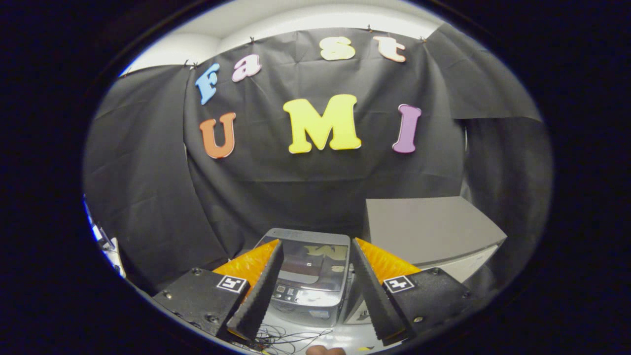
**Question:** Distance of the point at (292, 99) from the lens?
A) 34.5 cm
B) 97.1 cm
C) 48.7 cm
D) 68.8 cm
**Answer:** D) 68.8 cm

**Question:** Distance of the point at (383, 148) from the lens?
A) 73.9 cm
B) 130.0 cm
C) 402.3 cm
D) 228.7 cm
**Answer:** A) 73.9 cm

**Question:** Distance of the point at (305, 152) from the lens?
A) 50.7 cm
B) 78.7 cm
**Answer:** B) 78.7 cm

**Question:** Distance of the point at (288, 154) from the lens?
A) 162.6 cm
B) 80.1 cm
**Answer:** B) 80.1 cm

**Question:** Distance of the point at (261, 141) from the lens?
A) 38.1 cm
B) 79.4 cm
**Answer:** B) 79.4 cm

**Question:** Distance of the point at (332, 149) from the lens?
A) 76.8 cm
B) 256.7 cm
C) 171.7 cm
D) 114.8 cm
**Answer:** A) 76.8 cm

